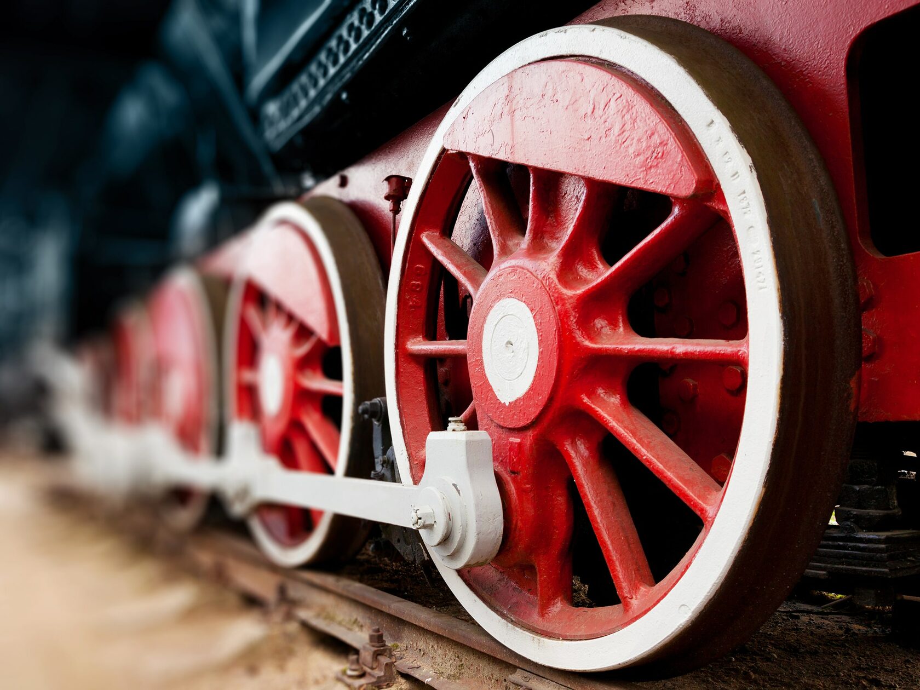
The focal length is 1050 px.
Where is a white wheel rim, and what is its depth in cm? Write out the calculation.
Position in the image: (757, 370)
Endpoints: (628, 34), (647, 655)
Span in pixels = sqrt((647 - 628)**2 + (655 - 34)**2) = 621 px
Actual span ~ 123.4 cm
Distance from the camera = focal length * actual span / span in pixels = 1050 * 123.4 / 621 = 208.6 cm
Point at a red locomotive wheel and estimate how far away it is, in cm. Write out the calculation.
Position in the image: (629, 339)
Endpoints: (602, 27), (652, 657)
Span in pixels = sqrt((652 - 602)**2 + (657 - 27)**2) = 632 px
Actual span ~ 142.6 cm
Distance from the camera = focal length * actual span / span in pixels = 1050 * 142.6 / 632 = 236.9 cm
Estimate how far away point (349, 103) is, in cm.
340.6
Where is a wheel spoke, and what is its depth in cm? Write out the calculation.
Position in the image: (608, 515)
Endpoints: (577, 436), (639, 596)
Span in pixels = sqrt((639 - 577)**2 + (596 - 436)**2) = 172 px
Actual span ~ 38.9 cm
Distance from the camera = focal length * actual span / span in pixels = 1050 * 38.9 / 172 = 237.5 cm
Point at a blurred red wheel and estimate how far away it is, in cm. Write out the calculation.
Position in the image: (307, 363)
Endpoints: (307, 201), (307, 559)
Span in pixels = 559 - 201 = 358 px
Actual span ~ 128.6 cm
Distance from the camera = focal length * actual span / span in pixels = 1050 * 128.6 / 358 = 377.2 cm
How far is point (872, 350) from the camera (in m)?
2.07
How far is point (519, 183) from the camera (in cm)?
283.3
